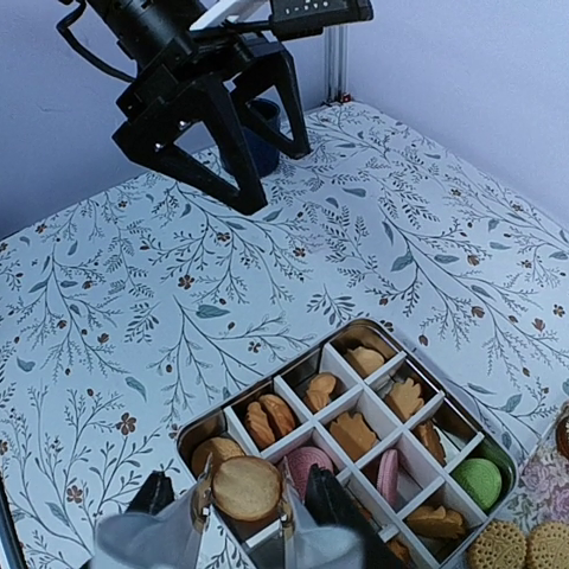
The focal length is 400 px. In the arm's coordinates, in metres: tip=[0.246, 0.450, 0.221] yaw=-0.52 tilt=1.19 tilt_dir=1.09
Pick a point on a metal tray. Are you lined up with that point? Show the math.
Metal tray: pixel (426, 483)
Going straight down, the gripper lands at: (270, 546)
Error right in the picture ~ 0.109 m
Error up in the picture ~ 0.030 m
Picture right, in the arm's axes = (cos(yaw), sin(yaw)) = (cos(-0.52), sin(-0.52)) = (0.868, -0.497)
Picture up, in the arm's axes = (-sin(yaw), cos(yaw)) = (0.497, 0.868)
Move = error right * picture right + error up * picture up = 0.109 * (0.868, -0.497) + 0.030 * (0.497, 0.868) = (0.110, -0.028) m
Target = tip + move = (0.246, 0.450) + (0.110, -0.028) = (0.356, 0.422) m
Distance to move = sqrt(0.110**2 + (-0.028)**2) = 0.114 m
Lined up (within 0.02 m)? 0.114 >= 0.02, so no
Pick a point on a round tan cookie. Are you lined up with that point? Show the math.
Round tan cookie: pixel (499, 548)
Going straight down, the gripper lands at: (270, 546)
Error right in the picture ~ 0.166 m
Error up in the picture ~ -0.030 m
Picture right, in the arm's axes = (cos(yaw), sin(yaw)) = (cos(-0.52), sin(-0.52)) = (0.868, -0.497)
Picture up, in the arm's axes = (-sin(yaw), cos(yaw)) = (0.497, 0.868)
Move = error right * picture right + error up * picture up = 0.166 * (0.868, -0.497) + (-0.030) * (0.497, 0.868) = (0.129, -0.109) m
Target = tip + move = (0.246, 0.450) + (0.129, -0.109) = (0.375, 0.341) m
Distance to move = sqrt(0.129**2 + (-0.109)**2) = 0.169 m
Lined up (within 0.02 m)? 0.169 >= 0.02, so no
